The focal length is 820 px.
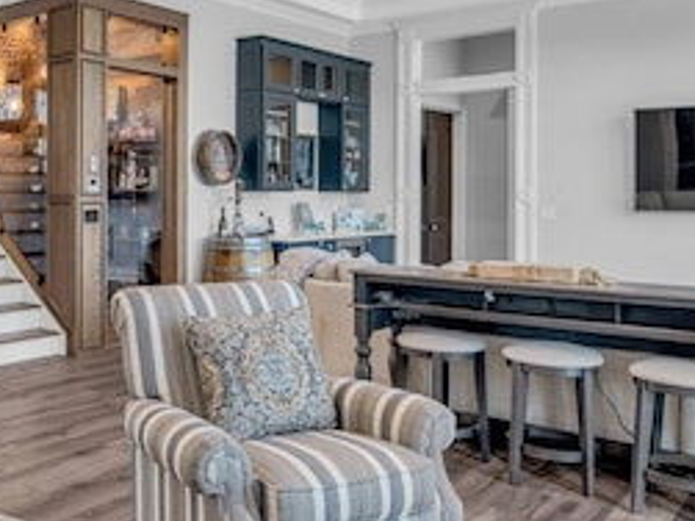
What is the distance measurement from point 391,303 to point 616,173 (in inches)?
151

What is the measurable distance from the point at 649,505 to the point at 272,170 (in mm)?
4456

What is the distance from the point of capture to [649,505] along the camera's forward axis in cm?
382

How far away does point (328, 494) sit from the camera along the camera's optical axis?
2.41 m

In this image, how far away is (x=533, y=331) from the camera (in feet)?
13.8

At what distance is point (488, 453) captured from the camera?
13.9ft

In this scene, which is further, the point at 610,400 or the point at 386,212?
the point at 386,212

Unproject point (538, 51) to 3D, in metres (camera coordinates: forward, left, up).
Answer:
(7.64, -1.59, 1.85)

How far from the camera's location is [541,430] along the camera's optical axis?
14.8 ft

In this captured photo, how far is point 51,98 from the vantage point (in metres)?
5.88

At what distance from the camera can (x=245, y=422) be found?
2.66 metres

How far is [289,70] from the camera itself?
7.53 metres

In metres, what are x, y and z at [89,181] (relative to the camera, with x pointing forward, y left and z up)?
(5.90, 1.93, 0.59)

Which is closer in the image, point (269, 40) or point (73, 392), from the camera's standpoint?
point (73, 392)

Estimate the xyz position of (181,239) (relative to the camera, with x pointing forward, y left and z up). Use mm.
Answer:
(6621, 1367, 171)

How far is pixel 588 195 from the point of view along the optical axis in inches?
296

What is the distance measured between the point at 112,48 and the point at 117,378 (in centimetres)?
263

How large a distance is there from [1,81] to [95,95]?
2423 millimetres

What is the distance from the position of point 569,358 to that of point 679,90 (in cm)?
416

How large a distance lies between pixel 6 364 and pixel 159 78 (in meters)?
2.60

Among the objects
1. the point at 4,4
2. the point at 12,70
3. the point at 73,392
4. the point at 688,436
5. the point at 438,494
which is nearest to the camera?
the point at 438,494

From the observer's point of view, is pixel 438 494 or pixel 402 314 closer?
pixel 438 494

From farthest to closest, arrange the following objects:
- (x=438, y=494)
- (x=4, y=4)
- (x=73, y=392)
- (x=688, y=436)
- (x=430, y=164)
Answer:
(x=430, y=164), (x=4, y=4), (x=73, y=392), (x=688, y=436), (x=438, y=494)
